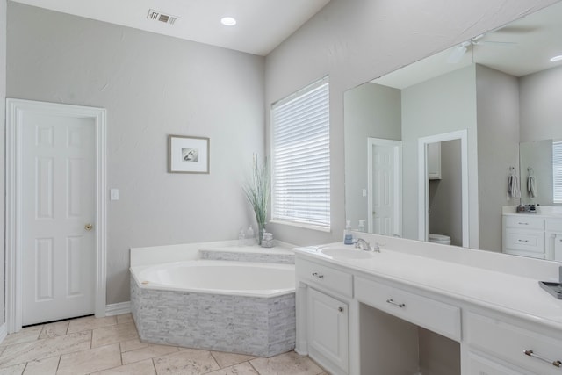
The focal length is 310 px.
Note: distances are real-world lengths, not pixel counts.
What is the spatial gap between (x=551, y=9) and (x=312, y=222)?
2281mm

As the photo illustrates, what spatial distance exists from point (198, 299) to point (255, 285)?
2.77ft

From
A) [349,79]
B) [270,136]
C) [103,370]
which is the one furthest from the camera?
[270,136]

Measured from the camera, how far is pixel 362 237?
2.45 m

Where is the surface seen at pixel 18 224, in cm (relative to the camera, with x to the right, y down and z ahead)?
(-231, 32, 277)

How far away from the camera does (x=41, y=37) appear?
9.37ft

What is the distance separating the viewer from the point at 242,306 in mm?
2344

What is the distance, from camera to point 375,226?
2373mm

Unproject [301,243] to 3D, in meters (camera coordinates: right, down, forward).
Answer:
(0.21, 0.58, 3.24)

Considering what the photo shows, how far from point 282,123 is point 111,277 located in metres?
2.42

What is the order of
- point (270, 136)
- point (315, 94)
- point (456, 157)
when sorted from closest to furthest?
point (456, 157) → point (315, 94) → point (270, 136)

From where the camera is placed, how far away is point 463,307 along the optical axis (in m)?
1.26

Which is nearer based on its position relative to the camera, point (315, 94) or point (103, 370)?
point (103, 370)

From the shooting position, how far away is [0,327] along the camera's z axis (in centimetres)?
258

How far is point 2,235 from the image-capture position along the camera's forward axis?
264 cm

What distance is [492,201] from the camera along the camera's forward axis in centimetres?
165

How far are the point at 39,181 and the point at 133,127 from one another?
96 cm

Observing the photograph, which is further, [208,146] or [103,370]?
[208,146]

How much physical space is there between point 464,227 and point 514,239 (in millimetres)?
239

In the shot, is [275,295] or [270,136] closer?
[275,295]

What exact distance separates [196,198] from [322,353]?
6.90ft

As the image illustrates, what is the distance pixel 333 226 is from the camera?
280 centimetres

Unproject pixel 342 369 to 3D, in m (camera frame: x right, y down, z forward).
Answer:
(0.38, 1.12, 1.94)
